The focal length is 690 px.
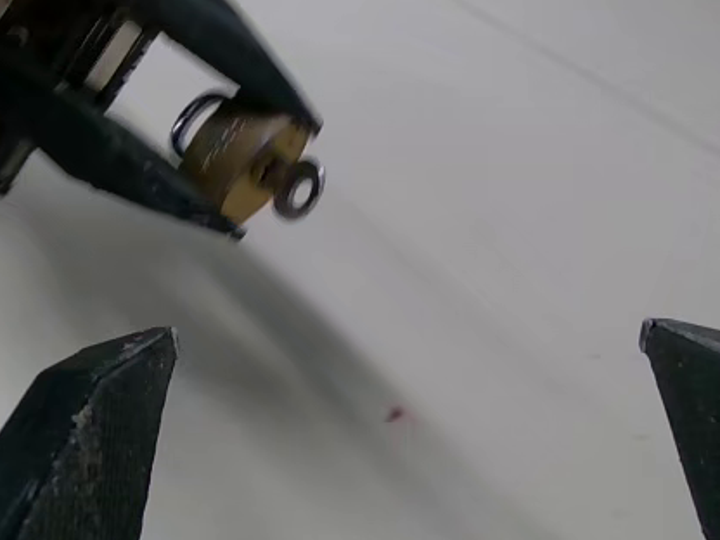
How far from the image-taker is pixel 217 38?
0.147 m

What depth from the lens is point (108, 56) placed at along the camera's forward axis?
0.543ft

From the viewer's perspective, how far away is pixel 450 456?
0.193m

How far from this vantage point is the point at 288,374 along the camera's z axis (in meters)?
0.209

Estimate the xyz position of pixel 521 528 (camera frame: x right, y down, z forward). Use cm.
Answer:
(4.2, 6.7, 17.6)

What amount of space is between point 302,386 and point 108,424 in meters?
0.133

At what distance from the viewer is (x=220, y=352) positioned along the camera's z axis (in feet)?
0.697

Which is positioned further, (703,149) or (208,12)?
(703,149)

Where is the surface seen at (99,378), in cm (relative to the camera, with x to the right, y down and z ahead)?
(-2.9, 1.2, 7.5)

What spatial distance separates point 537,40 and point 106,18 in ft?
0.924

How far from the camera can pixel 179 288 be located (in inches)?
9.01

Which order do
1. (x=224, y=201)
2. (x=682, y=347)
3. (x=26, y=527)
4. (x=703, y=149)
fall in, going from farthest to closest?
(x=703, y=149)
(x=224, y=201)
(x=682, y=347)
(x=26, y=527)

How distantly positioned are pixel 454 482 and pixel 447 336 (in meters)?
0.052

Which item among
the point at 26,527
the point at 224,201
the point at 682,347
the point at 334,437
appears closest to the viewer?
the point at 26,527

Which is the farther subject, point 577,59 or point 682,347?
point 577,59

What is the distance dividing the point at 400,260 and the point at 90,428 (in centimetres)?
18.1

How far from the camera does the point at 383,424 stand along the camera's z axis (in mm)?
199

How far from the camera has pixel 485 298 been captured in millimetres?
234

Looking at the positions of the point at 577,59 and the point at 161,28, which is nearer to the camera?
the point at 161,28

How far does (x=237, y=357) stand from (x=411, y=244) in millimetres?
78

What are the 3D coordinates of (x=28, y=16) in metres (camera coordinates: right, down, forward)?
(-0.077, -0.059, 0.156)

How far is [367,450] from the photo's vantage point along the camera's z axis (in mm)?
192

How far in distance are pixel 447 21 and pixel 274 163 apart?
0.901 ft
